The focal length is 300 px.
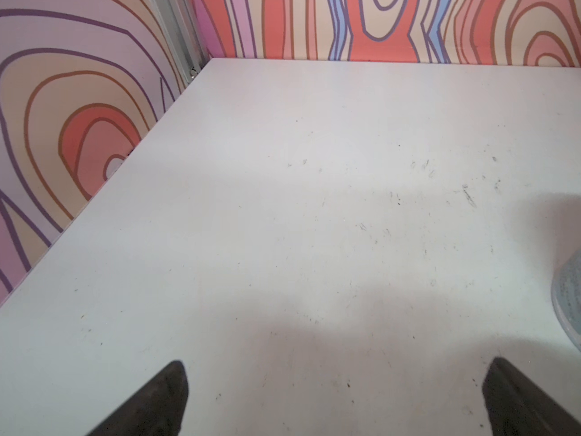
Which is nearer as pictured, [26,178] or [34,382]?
[34,382]

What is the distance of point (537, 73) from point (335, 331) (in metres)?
0.35

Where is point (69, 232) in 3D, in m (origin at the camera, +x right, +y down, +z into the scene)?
(-0.168, 0.010, 0.261)

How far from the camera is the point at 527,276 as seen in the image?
17.0cm

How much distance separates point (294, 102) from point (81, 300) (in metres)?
0.25

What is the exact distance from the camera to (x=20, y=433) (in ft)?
0.58

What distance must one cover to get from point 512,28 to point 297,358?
0.42m

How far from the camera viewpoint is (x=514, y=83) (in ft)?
0.96

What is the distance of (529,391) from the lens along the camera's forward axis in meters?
0.07

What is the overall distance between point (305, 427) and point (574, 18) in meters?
0.47

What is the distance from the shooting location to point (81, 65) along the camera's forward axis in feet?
1.09

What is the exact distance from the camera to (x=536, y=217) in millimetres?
193

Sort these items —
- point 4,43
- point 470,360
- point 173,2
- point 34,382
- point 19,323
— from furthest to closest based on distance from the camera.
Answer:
point 173,2 → point 4,43 → point 19,323 → point 34,382 → point 470,360

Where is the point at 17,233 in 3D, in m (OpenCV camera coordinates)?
(-0.233, 0.012, 0.299)

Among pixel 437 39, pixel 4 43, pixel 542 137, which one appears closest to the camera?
pixel 542 137

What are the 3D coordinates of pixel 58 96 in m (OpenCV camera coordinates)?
(-0.215, -0.108, 0.315)

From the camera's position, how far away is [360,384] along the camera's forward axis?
15.6 centimetres

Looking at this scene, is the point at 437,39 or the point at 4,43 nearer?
the point at 4,43

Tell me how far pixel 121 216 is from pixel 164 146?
3.30 inches

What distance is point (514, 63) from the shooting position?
346 millimetres

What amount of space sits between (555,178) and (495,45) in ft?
0.73

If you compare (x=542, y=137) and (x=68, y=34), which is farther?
(x=68, y=34)

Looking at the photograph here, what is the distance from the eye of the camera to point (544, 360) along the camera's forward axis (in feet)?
0.47
